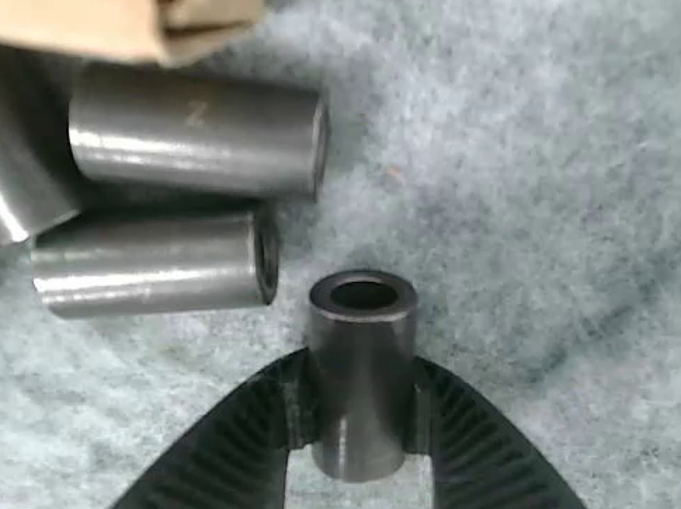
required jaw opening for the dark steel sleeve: 1.7 cm.
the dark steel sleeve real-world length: 3.8 cm.
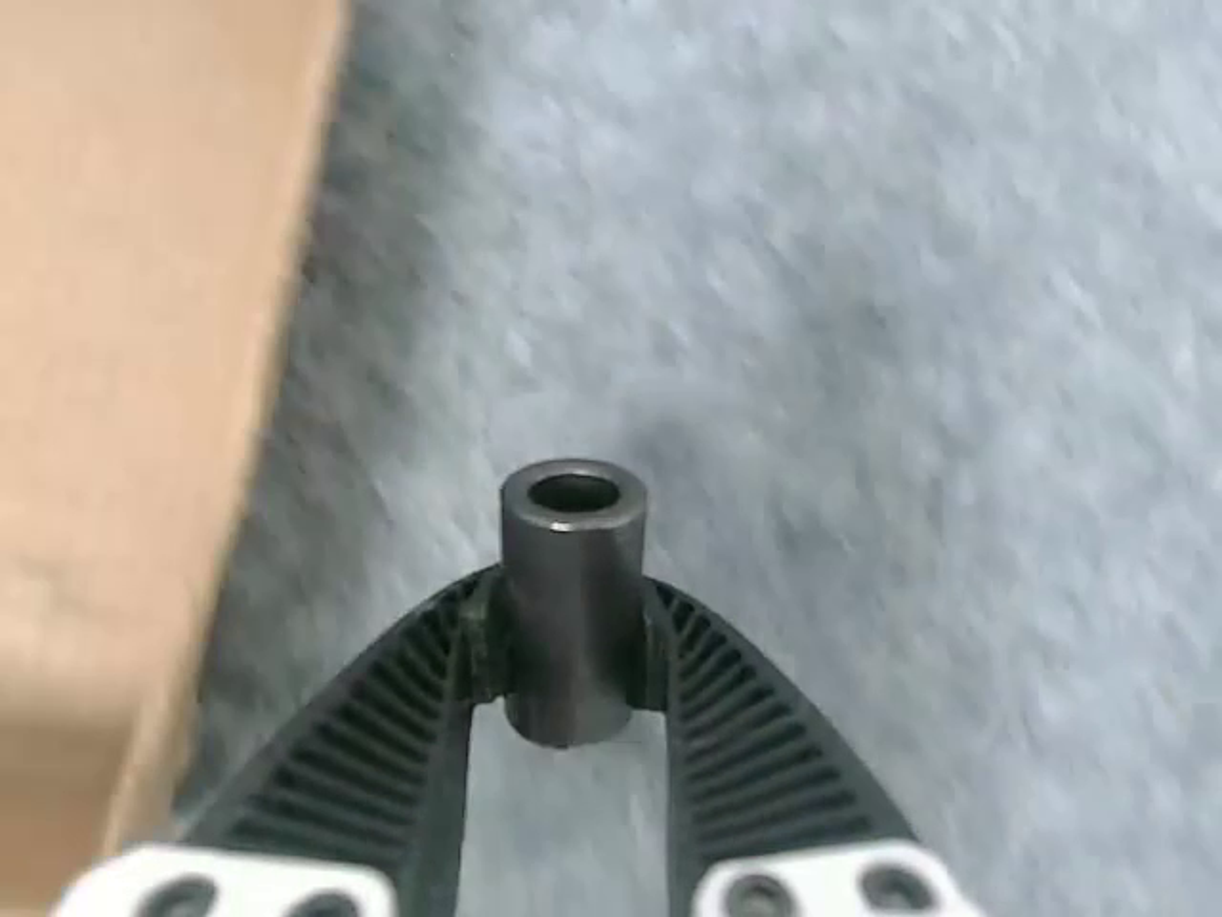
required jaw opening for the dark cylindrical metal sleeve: 1.7 cm.
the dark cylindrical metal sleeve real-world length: 3.8 cm.
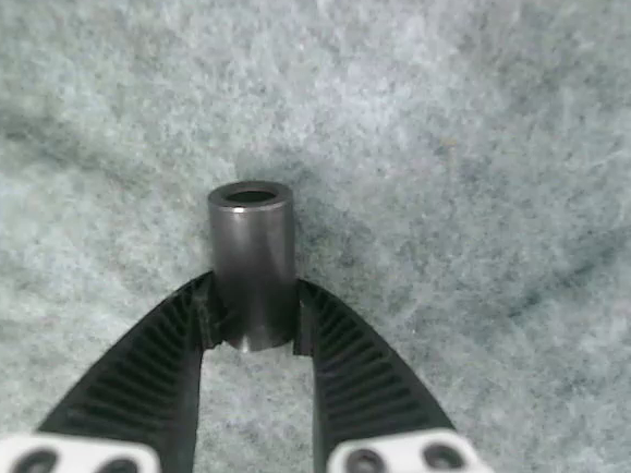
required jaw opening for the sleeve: 1.8 cm.
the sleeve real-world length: 3.8 cm.
